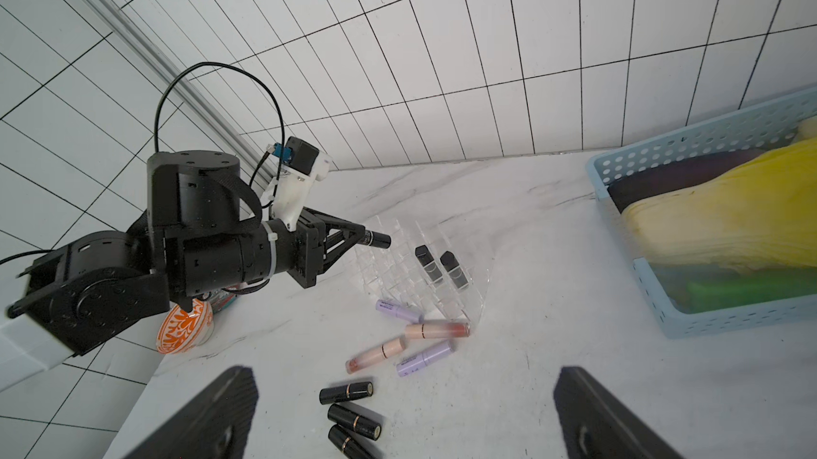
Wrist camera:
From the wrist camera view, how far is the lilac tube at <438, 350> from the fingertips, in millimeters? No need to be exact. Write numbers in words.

three hundred seventy-five millimetres

